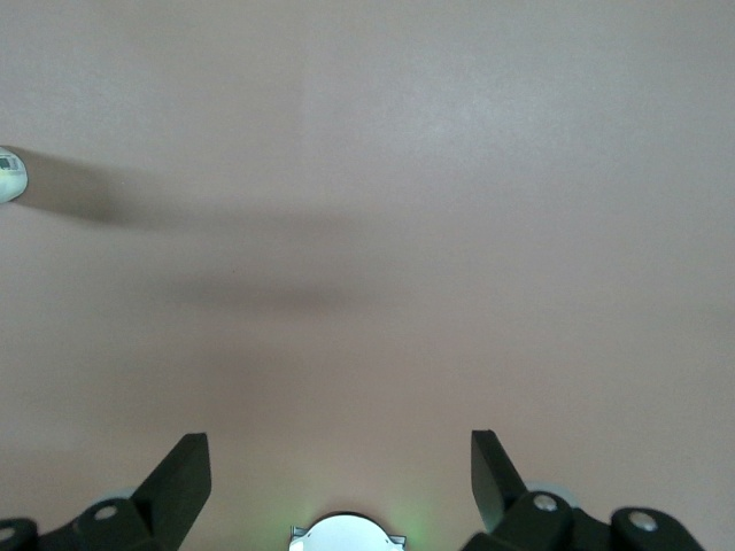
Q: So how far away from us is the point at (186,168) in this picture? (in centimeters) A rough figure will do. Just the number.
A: 57
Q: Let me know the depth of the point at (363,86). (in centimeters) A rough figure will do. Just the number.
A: 54
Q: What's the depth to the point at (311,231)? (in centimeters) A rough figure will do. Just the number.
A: 58
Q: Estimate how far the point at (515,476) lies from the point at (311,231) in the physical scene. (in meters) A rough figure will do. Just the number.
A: 0.49
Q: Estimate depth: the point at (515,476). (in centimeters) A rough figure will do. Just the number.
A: 12
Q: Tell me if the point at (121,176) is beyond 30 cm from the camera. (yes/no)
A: yes
